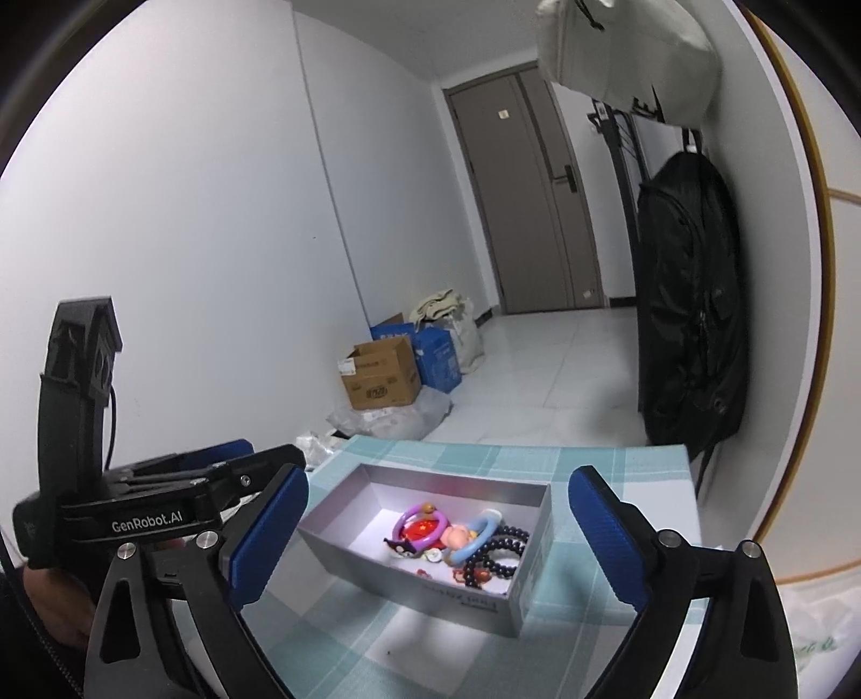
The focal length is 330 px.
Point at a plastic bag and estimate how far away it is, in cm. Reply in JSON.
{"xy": [414, 421], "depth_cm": 118.8}
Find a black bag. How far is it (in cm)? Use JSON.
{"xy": [692, 307], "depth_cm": 31.1}
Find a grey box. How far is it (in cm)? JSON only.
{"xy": [345, 530], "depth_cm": 27.6}
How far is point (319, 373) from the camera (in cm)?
124.2
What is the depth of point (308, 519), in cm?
24.1
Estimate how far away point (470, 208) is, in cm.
232.9
